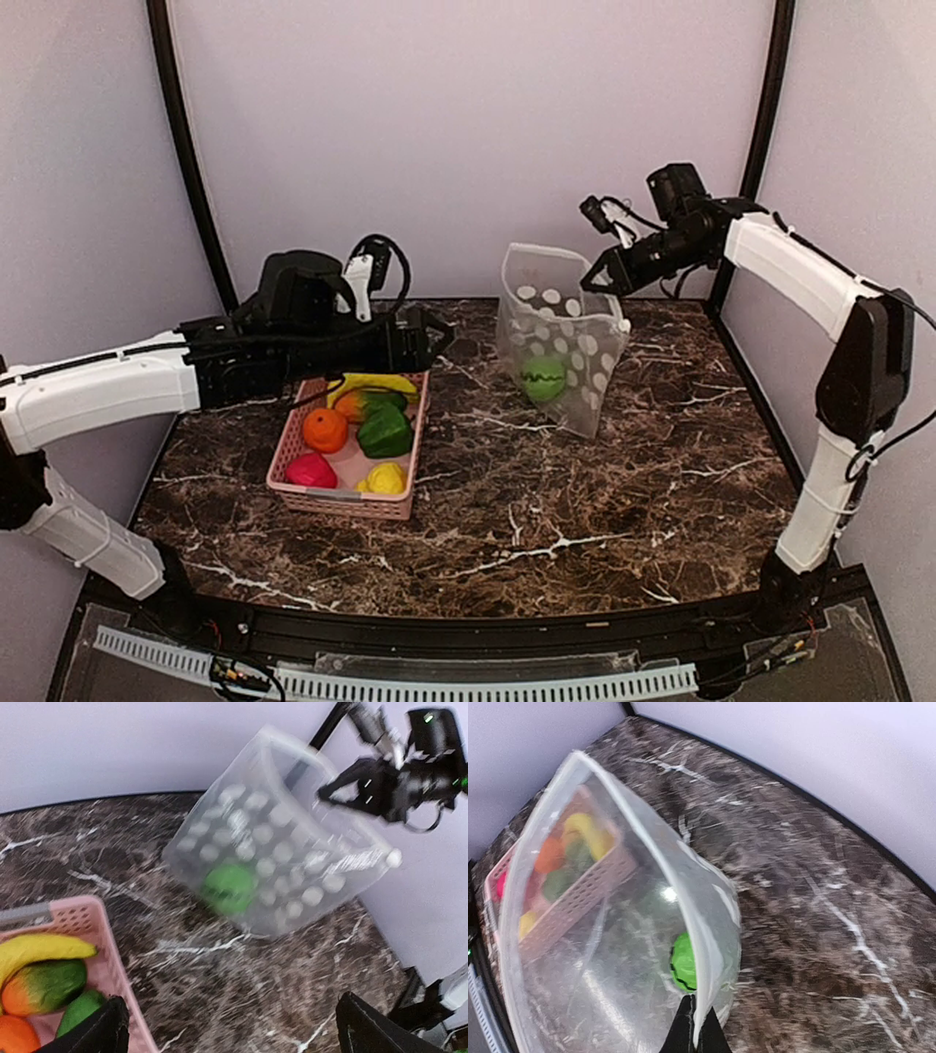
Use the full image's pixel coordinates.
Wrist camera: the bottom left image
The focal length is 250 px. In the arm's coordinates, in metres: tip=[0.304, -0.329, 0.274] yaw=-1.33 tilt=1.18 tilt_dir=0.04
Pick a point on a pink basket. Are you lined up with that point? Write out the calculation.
Pink basket: at (93, 921)
Spot straight below the gripper: (150, 1038)
Error right in the image: about -0.100 m
Error up in the image: about 0.131 m
Image right, in the arm's axes = (cos(yaw), sin(yaw)) = (cos(-1.33), sin(-1.33)) = (0.238, -0.971)
Image up, in the arm's axes = (-sin(yaw), cos(yaw)) = (0.971, 0.238)
Move = error right * image right + error up * image up = -0.100 * (0.238, -0.971) + 0.131 * (0.971, 0.238) = (0.103, 0.128) m
Goal = tip + move = (0.304, -0.329) + (0.103, 0.128) = (0.407, -0.201) m
Distance to move = sqrt(0.103^2 + 0.128^2) = 0.164 m
Lined up (within 0.02 m)? 0.164 >= 0.02, so no
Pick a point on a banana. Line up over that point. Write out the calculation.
Banana: at (44, 950)
Spot straight below the gripper: (150, 1038)
Error right in the image: about -0.144 m
Error up in the image: about 0.065 m
Image right, in the arm's axes = (cos(yaw), sin(yaw)) = (cos(-1.33), sin(-1.33)) = (0.238, -0.971)
Image up, in the arm's axes = (-sin(yaw), cos(yaw)) = (0.971, 0.238)
Move = error right * image right + error up * image up = -0.144 * (0.238, -0.971) + 0.065 * (0.971, 0.238) = (0.029, 0.155) m
Goal = tip + move = (0.304, -0.329) + (0.029, 0.155) = (0.333, -0.174) m
Distance to move = sqrt(0.029^2 + 0.155^2) = 0.158 m
Lined up before moving (within 0.02 m)? 0.158 >= 0.02, so no
